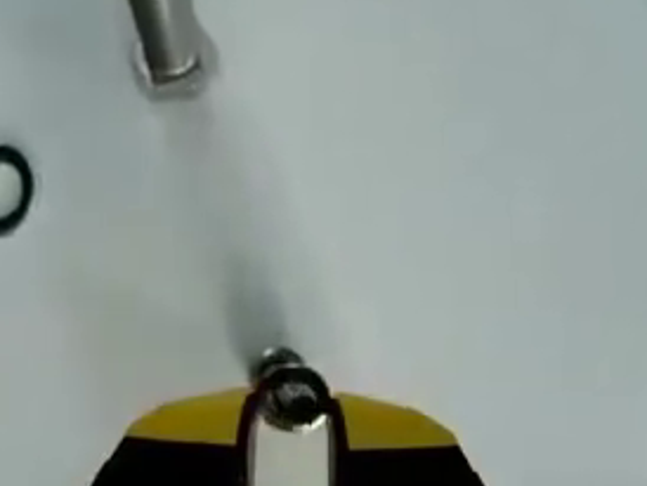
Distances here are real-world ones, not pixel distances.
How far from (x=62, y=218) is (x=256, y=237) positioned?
0.231 feet

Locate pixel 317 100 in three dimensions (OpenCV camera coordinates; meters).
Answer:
(-0.002, -0.053, 0.183)

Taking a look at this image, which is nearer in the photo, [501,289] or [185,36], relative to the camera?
[185,36]

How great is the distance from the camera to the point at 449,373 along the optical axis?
178 millimetres

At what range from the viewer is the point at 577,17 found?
8.42 inches

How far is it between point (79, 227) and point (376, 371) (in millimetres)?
117

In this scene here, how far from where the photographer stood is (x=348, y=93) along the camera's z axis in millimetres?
185

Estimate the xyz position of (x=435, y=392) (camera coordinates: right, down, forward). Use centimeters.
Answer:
(4.2, 5.6, 17.6)

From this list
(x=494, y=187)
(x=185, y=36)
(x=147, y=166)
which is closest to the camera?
(x=185, y=36)

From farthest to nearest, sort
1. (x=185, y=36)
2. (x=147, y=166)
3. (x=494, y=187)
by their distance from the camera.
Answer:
(x=494, y=187) → (x=147, y=166) → (x=185, y=36)

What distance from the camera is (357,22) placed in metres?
0.191

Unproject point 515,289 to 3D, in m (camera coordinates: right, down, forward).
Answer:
(0.076, 0.019, 0.187)

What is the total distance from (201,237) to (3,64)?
0.111 meters

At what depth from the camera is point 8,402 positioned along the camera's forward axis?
0.149m

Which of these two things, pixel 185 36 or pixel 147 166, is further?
pixel 147 166

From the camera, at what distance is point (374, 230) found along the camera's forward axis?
180mm

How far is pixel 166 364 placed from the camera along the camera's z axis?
162mm

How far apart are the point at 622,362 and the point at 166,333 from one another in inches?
7.50

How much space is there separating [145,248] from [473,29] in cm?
16.4

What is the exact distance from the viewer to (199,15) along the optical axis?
0.180 metres

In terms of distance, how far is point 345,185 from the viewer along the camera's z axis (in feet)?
0.592

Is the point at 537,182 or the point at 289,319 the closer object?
the point at 289,319

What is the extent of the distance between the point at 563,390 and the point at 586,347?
2.1cm
